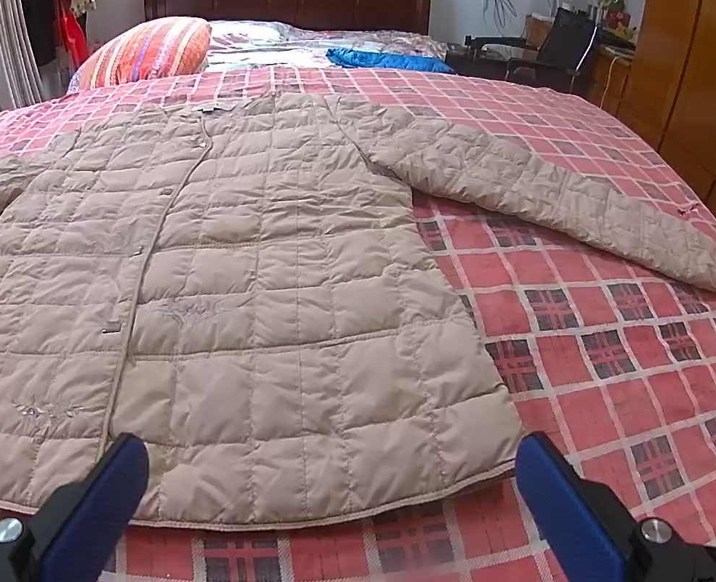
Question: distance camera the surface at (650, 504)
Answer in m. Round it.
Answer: 0.21 m

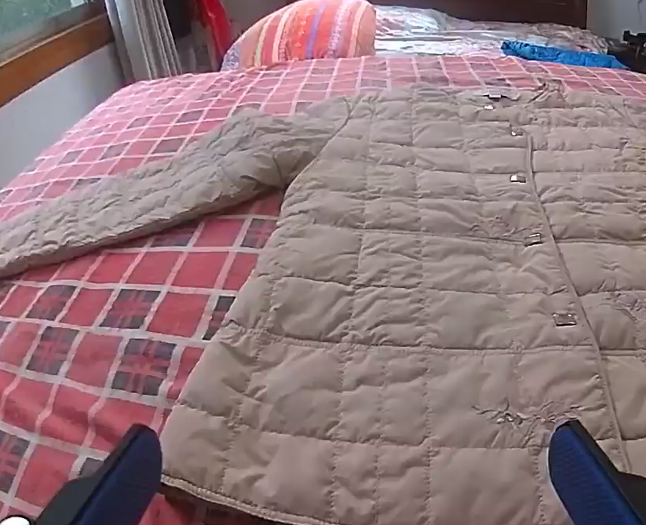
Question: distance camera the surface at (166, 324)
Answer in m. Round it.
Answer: 0.32 m

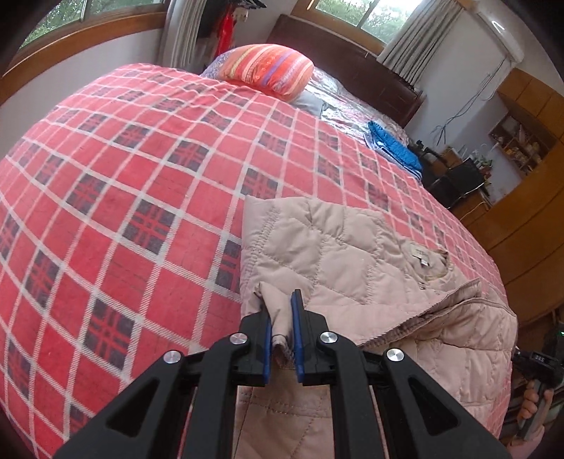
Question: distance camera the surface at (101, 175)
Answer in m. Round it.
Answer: 0.15 m

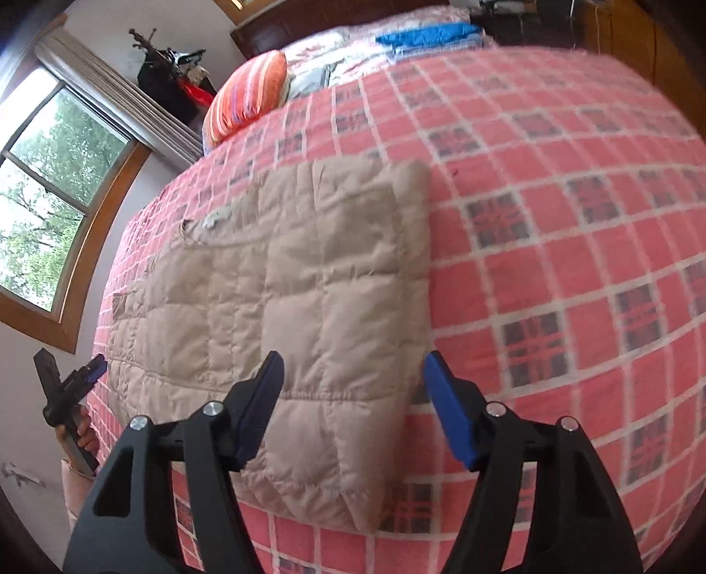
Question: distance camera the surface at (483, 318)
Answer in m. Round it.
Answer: 0.16 m

